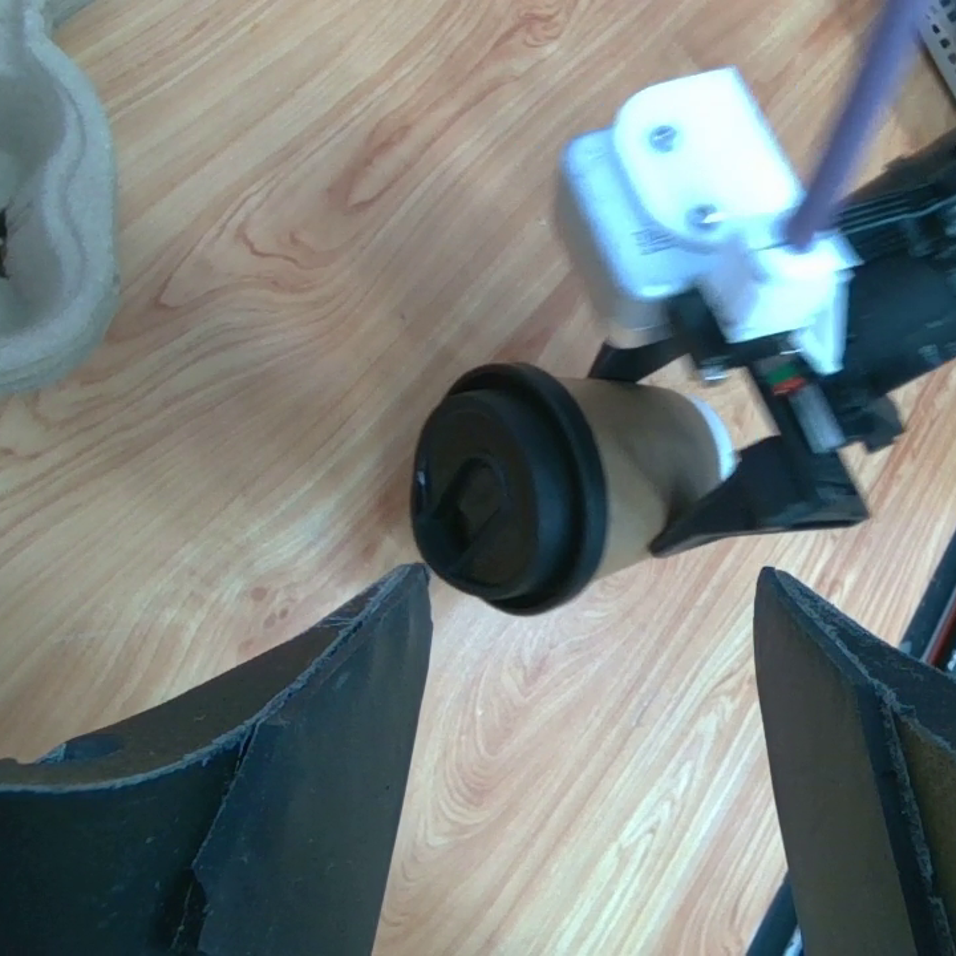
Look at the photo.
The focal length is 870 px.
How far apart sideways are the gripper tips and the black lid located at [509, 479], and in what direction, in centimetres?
Left by 2.8 cm
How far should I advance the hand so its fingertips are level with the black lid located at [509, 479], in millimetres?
97 mm
